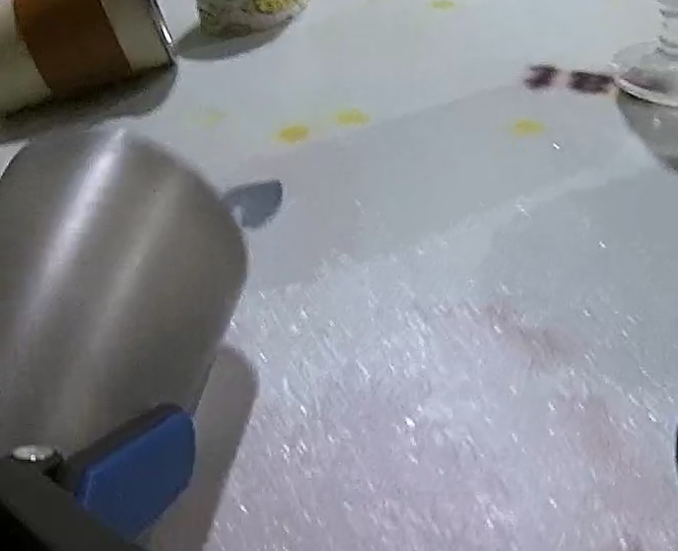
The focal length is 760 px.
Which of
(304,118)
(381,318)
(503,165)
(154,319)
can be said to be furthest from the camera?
(304,118)

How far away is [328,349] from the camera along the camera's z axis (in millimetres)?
216

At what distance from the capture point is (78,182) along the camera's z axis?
0.149 metres

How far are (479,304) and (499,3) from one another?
0.247 meters

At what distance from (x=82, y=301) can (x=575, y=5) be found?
1.128 ft

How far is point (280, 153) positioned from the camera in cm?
30.4

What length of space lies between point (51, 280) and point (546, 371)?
128 millimetres

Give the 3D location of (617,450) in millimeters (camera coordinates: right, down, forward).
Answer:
(67, 44, 173)

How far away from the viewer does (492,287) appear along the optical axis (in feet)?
0.739

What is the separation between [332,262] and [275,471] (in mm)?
82

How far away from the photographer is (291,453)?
189mm

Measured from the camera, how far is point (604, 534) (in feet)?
0.512

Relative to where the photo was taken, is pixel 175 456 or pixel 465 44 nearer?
pixel 175 456

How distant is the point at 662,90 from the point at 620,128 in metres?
0.037

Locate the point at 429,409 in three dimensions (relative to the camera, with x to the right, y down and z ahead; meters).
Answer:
(0.023, 0.035, 0.194)

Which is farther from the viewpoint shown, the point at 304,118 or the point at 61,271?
the point at 304,118

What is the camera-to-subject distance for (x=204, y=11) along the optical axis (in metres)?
0.415

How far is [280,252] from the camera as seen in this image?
254 millimetres

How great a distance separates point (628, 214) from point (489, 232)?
49 millimetres

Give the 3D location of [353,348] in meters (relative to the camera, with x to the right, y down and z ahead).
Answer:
(0.004, 0.021, 0.214)

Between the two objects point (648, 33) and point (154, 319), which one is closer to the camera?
point (154, 319)

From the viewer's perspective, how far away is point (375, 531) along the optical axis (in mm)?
168

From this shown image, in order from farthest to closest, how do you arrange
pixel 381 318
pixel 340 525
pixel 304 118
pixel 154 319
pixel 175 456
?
pixel 304 118 → pixel 381 318 → pixel 340 525 → pixel 154 319 → pixel 175 456
